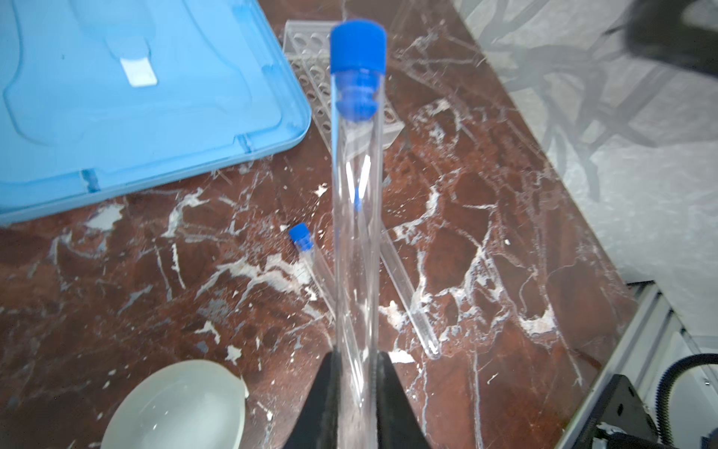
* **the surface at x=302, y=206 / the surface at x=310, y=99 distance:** 4.6 inches
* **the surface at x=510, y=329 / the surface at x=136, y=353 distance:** 13.0 inches
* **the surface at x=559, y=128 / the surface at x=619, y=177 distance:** 4.8 inches
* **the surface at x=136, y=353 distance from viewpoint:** 6.2 inches
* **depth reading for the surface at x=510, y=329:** 10.9 inches
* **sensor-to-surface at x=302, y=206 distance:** 9.1 inches
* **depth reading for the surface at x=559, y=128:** 18.3 inches
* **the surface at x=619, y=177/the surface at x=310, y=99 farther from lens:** the surface at x=619, y=177
